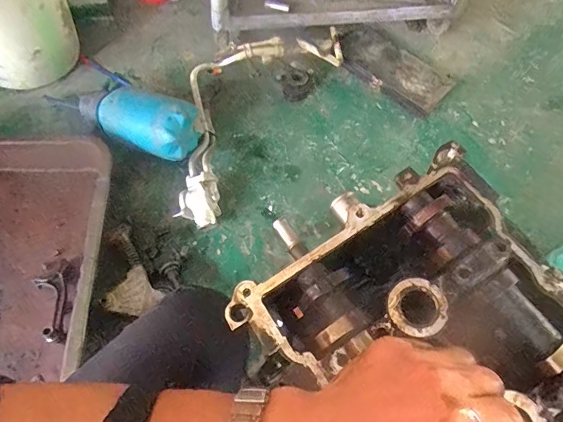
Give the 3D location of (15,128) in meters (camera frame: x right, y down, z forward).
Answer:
(-0.673, -0.209, 1.035)

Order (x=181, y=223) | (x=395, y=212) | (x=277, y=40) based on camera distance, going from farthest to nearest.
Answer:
(x=277, y=40)
(x=181, y=223)
(x=395, y=212)

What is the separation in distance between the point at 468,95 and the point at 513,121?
134 mm

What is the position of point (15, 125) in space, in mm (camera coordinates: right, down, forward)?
(-671, -215, 1035)

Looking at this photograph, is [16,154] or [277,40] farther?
[277,40]

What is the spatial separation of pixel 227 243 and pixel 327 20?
0.66m

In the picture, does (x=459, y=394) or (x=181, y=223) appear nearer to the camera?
(x=459, y=394)

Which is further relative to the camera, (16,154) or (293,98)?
(293,98)

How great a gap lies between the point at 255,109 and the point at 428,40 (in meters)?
0.55

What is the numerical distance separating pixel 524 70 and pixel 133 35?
1.12 meters

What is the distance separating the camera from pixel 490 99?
1.11 metres

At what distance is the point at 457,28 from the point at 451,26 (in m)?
0.02

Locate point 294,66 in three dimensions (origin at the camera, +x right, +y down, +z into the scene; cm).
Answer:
(3.3, -37.6, 106.3)

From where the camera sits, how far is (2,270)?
31.89 inches

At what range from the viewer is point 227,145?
3.307 ft

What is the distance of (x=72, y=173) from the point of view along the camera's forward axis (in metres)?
0.93

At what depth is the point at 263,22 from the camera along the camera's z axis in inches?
41.47

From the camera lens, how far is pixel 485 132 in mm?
1060

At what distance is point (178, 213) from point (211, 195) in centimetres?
7.9

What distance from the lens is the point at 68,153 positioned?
35.83 inches

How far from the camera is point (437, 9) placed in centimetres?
111.7

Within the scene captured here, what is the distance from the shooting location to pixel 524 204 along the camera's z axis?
3.166ft

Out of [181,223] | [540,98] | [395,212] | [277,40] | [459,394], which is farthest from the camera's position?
[540,98]
